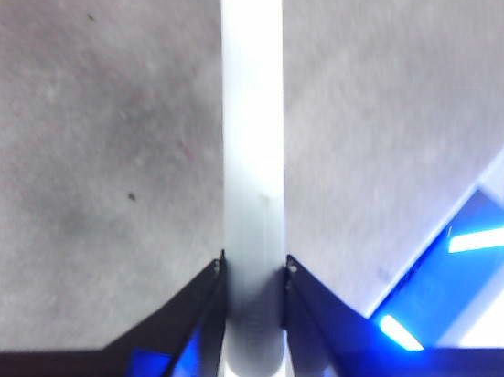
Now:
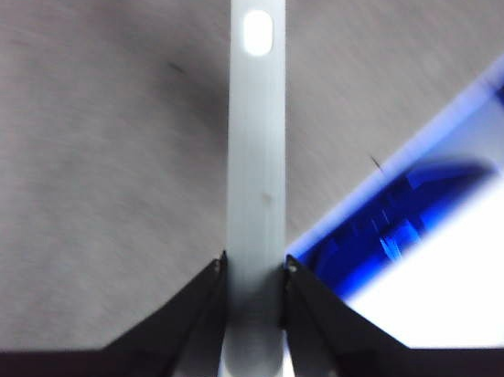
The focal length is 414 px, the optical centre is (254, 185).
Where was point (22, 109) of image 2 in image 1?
out of view
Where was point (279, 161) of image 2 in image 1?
moved
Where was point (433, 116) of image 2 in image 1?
[429, 212]
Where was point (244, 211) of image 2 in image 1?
moved
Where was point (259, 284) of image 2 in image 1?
moved
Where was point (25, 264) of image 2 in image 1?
out of view
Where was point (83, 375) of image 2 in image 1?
on the gripper
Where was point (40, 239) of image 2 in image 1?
out of view
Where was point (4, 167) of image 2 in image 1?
out of view
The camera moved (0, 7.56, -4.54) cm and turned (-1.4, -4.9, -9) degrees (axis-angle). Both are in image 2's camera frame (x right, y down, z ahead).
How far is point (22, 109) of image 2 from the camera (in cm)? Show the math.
In image 1: out of view, so can't triangulate
Estimated depth: about 30.9 cm
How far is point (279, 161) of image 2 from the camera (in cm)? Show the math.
In image 1: it moved, so can't triangulate
Estimated depth: about 12.1 cm
